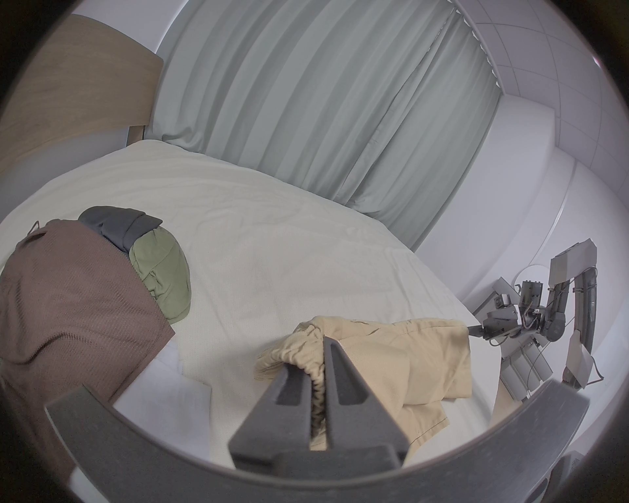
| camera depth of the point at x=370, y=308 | 15in |
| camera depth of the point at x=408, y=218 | 65in |
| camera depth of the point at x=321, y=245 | 21in |
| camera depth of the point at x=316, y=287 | 14in |
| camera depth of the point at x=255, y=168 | 40in |
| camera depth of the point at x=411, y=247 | 76in |
